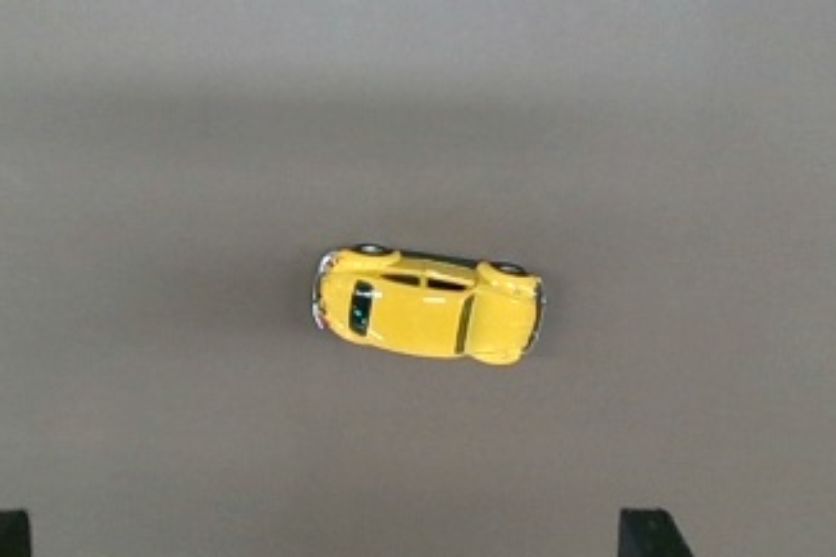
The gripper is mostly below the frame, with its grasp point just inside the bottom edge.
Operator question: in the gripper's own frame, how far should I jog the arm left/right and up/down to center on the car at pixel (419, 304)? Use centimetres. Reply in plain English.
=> Aligning the claw with the car at pixel (419, 304) in the end effector's frame takes 2.3 cm right and 3.3 cm down.
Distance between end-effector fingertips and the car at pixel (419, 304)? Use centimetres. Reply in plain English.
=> The separation between the fingertips and the car at pixel (419, 304) measures 29.9 cm.
